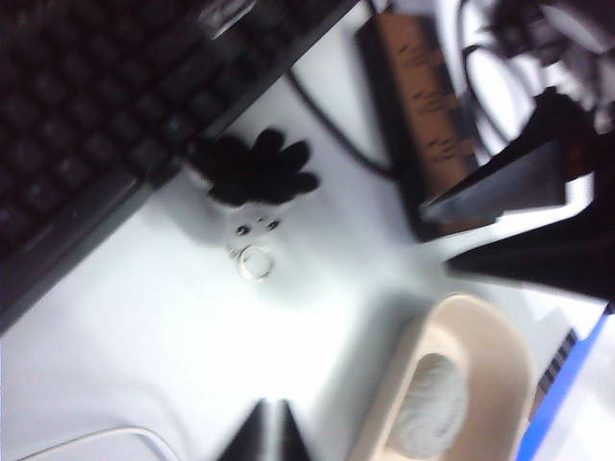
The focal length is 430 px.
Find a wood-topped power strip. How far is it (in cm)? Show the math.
Position in the image: (424, 127)
Edge pixels: (383, 134), (461, 110)
Size in pixels = sqrt((461 - 383)^2 + (134 - 110)^2) = 82 px
True size: about 7.2 cm
Depth = focal length * true size / size in pixels = 430 * 7.2 / 82 = 37.8 cm
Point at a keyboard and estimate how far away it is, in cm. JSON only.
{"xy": [111, 84], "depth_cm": 24.3}
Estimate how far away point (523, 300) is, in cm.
42.0
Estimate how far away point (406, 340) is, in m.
0.324
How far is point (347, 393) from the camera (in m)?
0.319
